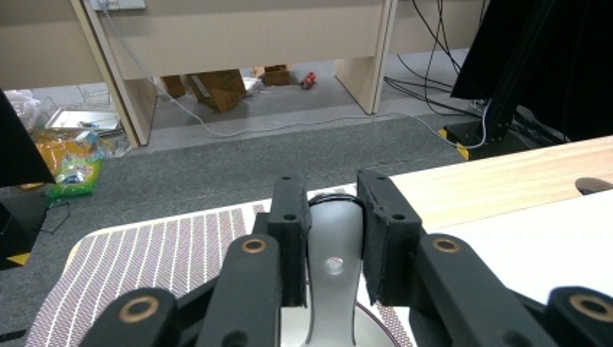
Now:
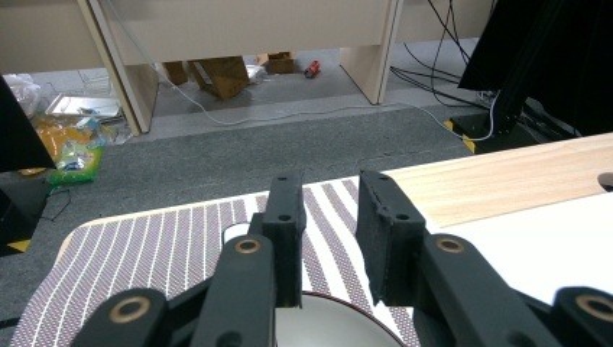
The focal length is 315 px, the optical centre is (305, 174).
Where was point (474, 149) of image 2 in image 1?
[468, 157]
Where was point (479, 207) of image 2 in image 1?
[464, 211]
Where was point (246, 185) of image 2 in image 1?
[244, 195]
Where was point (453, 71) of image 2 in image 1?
[445, 81]
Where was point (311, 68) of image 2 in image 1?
[307, 80]
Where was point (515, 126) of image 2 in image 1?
[507, 133]
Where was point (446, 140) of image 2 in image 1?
[440, 149]
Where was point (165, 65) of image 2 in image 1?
[163, 79]
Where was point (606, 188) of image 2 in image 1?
[582, 192]
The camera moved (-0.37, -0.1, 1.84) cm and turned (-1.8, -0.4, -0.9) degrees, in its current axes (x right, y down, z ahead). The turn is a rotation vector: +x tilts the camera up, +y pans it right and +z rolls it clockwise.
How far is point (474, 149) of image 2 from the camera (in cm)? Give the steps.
Same point in image 1: (468, 157)
Lens distortion: small
Corrected for the turn = (468, 157) rotated by (1.8, 0.4, 0.9) degrees = (471, 150)
Parallax in x = 471 - 474 = -3 px, too small to triangulate
Depth ≈ 141.4 cm
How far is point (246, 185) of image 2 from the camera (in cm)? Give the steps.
Same point in image 1: (244, 195)
Lens distortion: small
Corrected for the turn = (244, 195) rotated by (1.8, 0.4, 0.9) degrees = (246, 184)
Parallax in y = 184 - 185 = -1 px, too small to triangulate
Depth ≈ 124.3 cm
